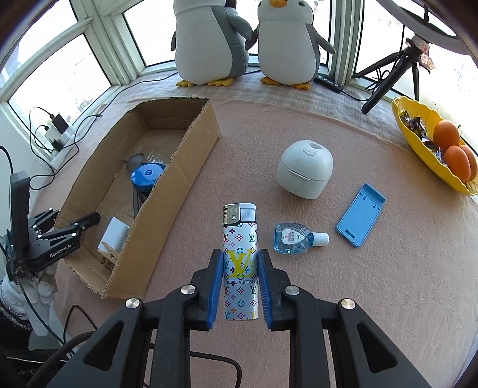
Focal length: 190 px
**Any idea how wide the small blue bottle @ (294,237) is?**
2.7 centimeters.

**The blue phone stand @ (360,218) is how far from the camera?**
17.7 centimeters.

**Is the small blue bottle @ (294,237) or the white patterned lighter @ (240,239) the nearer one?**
The white patterned lighter.

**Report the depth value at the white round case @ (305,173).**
15.6 centimeters.

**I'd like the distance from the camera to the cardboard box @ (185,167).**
19.6 centimeters.

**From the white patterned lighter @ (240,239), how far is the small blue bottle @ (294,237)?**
7.0 centimeters.

